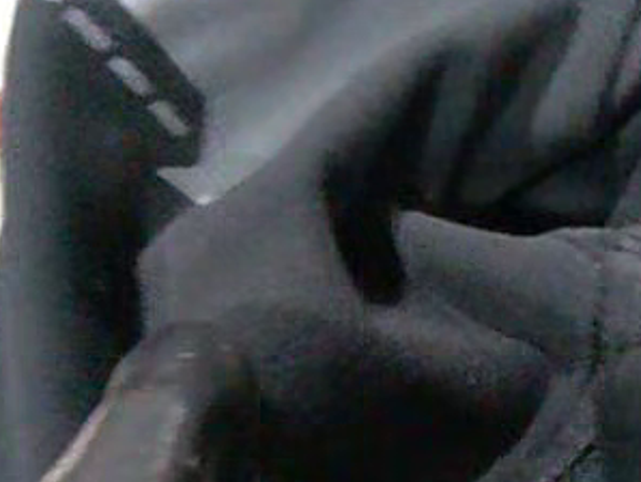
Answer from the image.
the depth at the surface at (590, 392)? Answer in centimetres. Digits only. 10.7
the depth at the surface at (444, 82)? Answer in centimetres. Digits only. 14.4
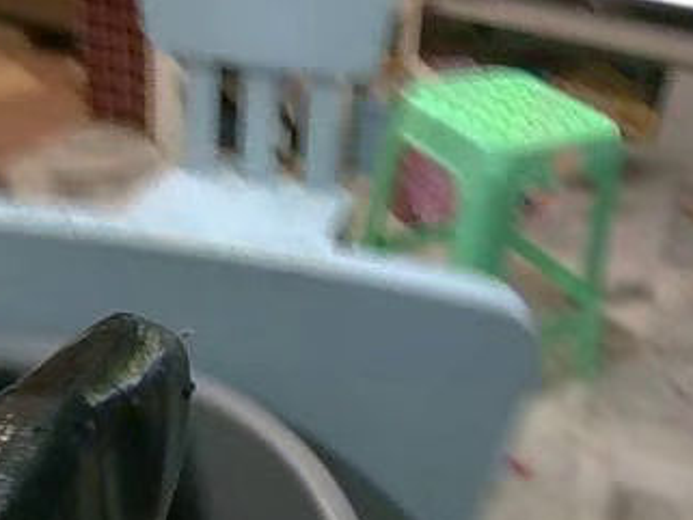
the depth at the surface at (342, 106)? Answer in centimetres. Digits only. 127.6
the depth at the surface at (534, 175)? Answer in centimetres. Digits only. 118.4
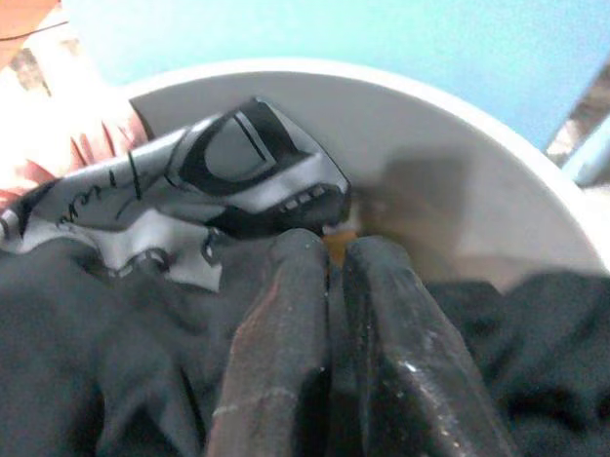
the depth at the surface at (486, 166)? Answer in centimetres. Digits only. 21.5
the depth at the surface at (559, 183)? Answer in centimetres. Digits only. 17.9
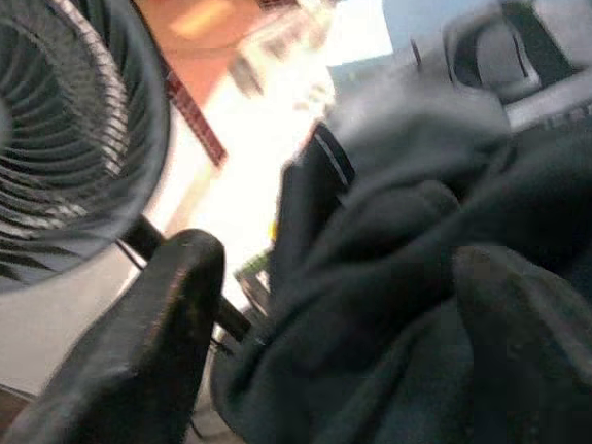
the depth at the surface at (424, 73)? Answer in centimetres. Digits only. 23.2
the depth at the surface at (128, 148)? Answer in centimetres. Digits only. 33.2
